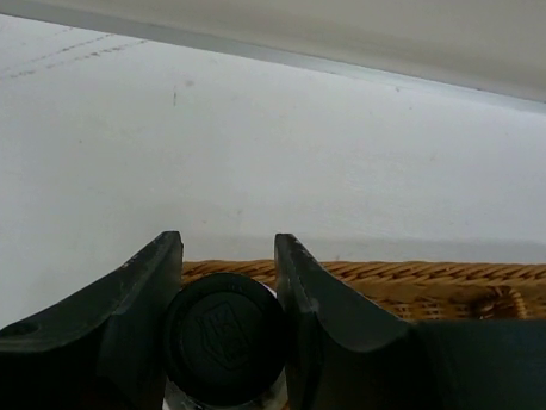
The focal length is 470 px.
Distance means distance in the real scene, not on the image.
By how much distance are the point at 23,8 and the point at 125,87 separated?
0.158 m

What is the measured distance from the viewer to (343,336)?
69 millimetres

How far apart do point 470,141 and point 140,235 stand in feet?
1.103

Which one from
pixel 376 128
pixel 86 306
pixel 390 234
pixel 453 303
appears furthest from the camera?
pixel 376 128

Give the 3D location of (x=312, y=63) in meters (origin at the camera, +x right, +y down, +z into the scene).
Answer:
(0.042, -0.150, 0.494)

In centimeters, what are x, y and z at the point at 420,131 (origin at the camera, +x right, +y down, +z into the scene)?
(14.7, -7.4, 47.5)

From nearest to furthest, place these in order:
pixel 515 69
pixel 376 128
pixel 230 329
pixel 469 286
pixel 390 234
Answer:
pixel 230 329
pixel 469 286
pixel 390 234
pixel 376 128
pixel 515 69

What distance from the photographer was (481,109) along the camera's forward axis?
0.500 metres

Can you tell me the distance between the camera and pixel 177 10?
1.590 ft

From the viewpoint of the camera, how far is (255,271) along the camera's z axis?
1.064 ft

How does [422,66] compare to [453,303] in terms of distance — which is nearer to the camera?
[453,303]

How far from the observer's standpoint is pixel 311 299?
0.296 feet

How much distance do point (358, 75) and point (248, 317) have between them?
42.8cm

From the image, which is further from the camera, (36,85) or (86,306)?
(36,85)

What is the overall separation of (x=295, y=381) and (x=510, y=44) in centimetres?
48.1

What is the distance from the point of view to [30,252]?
36.7 centimetres

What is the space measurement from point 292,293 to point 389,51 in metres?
0.458

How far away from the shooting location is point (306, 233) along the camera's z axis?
41.0 centimetres

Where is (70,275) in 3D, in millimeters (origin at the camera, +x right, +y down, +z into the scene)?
(-162, 57, 364)

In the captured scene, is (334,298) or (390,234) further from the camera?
(390,234)

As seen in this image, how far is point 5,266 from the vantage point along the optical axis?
1.179ft

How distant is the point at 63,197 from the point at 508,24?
17.38 inches

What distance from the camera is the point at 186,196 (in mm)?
408
